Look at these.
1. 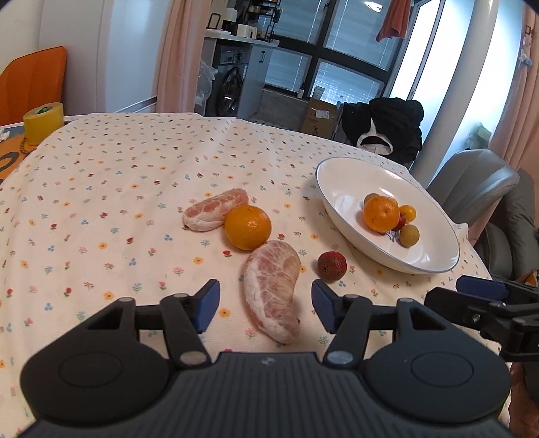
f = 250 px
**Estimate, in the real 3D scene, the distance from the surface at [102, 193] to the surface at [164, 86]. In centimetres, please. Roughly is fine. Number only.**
98

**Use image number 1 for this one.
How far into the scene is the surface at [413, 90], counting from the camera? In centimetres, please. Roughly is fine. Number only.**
143

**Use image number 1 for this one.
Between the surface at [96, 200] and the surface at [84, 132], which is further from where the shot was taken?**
surface at [84, 132]

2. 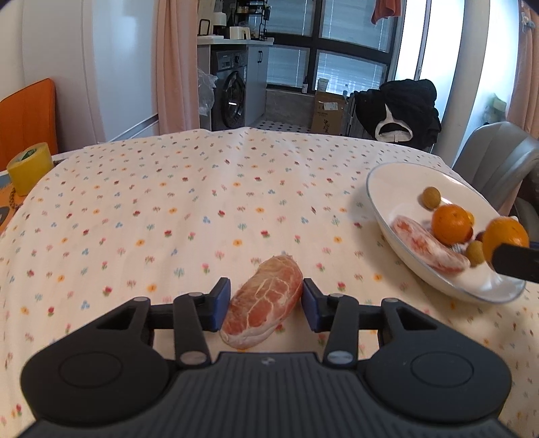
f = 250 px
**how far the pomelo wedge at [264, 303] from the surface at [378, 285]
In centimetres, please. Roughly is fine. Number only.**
10

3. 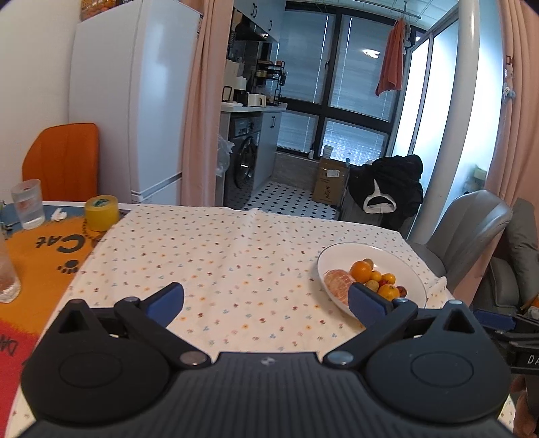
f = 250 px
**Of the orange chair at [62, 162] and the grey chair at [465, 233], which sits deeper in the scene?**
grey chair

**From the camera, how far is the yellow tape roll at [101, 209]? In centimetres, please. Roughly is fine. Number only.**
43

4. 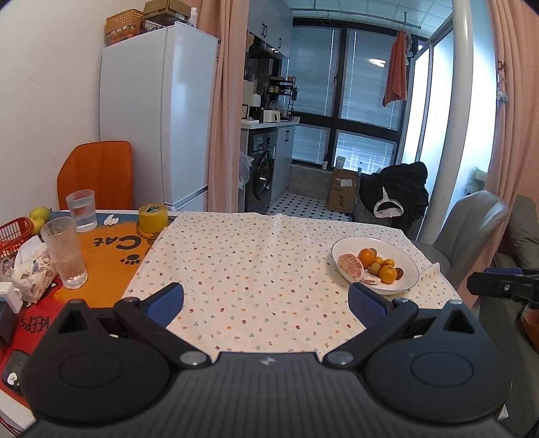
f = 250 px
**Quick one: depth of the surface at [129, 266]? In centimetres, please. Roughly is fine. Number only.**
47

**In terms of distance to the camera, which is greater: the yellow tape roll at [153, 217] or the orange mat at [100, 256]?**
yellow tape roll

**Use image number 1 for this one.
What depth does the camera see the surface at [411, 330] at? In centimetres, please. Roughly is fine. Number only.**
7

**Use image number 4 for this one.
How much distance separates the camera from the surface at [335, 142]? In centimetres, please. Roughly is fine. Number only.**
282

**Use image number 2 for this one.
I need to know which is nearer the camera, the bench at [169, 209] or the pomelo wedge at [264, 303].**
pomelo wedge

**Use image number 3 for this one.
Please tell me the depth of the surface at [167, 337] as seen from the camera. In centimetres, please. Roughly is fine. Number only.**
7

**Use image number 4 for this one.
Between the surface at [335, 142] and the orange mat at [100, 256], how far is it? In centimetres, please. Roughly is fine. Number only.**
284

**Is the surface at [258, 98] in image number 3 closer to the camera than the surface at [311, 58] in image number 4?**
Yes.

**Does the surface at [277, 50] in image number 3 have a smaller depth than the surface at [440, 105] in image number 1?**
No.

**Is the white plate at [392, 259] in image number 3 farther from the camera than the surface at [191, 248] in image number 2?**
Yes.

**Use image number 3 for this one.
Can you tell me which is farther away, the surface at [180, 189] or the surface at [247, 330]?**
surface at [180, 189]

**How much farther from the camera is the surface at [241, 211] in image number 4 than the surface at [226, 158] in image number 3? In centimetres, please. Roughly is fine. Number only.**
34

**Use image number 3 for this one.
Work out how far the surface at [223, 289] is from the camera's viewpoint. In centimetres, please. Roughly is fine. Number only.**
36

